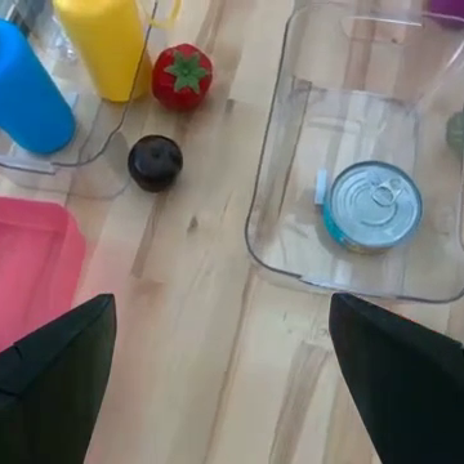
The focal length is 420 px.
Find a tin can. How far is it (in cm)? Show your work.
Location: (371, 208)
Opposite edges: (331, 187), (416, 229)
Size in the image = √((416 - 331)² + (229 - 187)²) = 95 px
True size ≈ 8.4 cm
Depth = focal length × true size / size in the image = 420 × 8.4 / 95 = 37.1 cm
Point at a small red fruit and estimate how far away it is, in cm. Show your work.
Location: (182, 68)
Opposite edges: (182, 44), (182, 110)
Size in the image = 110 - 44 = 66 px
True size ≈ 6.5 cm
Depth = focal length × true size / size in the image = 420 × 6.5 / 66 = 41.4 cm
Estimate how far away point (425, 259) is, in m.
0.405
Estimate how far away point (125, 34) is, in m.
0.391
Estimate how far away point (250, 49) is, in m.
0.493
